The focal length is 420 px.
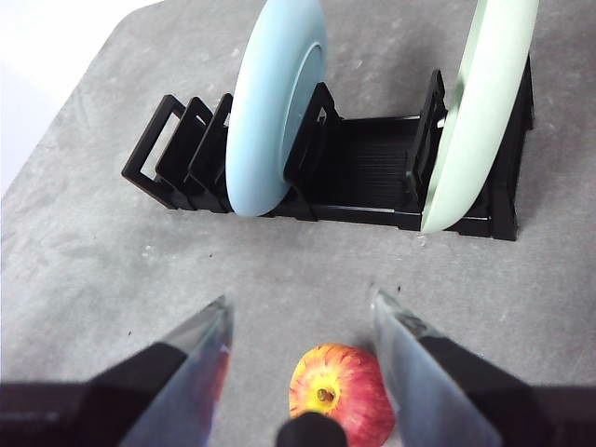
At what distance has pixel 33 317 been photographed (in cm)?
55.7

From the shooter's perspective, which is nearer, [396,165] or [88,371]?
[396,165]

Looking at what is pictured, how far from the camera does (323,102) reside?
15.97 inches

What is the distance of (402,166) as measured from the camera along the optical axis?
40.0 cm

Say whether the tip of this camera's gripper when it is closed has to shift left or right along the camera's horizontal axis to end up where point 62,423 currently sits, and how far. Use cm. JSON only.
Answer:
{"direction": "left", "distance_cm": 3.0}

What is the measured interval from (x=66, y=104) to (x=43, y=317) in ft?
1.602

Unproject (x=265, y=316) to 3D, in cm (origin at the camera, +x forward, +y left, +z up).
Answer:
(39.3, 3.7, -8.8)

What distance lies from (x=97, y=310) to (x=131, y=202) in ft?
0.505

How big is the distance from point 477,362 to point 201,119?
49.3 cm

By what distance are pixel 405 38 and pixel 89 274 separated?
0.489 meters

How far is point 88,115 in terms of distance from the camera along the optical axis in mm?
777

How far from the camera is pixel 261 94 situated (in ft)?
0.925

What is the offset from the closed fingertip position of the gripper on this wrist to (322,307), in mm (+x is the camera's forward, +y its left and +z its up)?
(238, -15, -50)

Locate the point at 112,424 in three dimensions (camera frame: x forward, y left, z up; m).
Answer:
(0.062, 0.028, -0.030)

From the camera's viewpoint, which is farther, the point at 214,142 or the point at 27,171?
the point at 27,171

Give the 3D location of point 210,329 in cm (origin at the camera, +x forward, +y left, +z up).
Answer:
(10.3, 2.3, -2.6)

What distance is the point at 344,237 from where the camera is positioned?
397mm

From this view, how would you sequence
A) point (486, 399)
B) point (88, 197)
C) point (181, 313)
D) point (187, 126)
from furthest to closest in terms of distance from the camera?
point (88, 197)
point (187, 126)
point (181, 313)
point (486, 399)

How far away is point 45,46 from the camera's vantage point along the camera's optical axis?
837 millimetres

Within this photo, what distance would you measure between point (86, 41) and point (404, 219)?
859mm

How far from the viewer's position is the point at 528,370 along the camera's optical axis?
0.920 ft

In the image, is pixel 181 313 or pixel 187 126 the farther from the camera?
pixel 187 126

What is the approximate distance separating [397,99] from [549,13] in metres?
0.164

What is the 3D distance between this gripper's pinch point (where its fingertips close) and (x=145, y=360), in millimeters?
57

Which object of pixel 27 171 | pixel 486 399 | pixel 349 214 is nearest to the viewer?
pixel 486 399

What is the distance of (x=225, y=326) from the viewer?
0.116m

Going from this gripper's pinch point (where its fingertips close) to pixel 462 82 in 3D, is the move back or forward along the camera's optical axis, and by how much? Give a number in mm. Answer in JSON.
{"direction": "forward", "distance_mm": 104}
